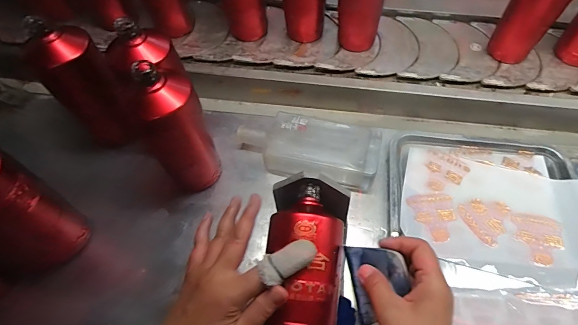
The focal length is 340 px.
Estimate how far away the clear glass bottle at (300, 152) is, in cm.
52.0
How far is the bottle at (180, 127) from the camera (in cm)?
44.7
